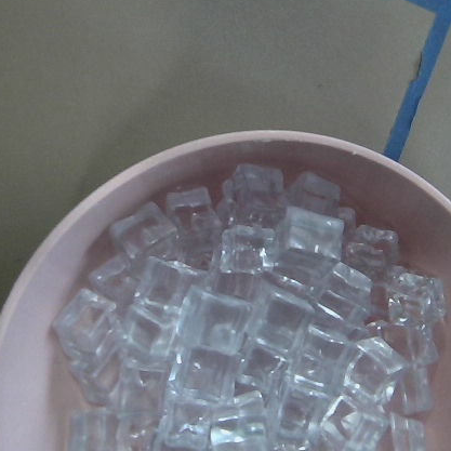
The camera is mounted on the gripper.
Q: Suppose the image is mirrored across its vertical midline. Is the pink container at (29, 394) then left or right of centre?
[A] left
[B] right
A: B
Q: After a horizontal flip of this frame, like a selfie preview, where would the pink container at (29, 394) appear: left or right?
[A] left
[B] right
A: B
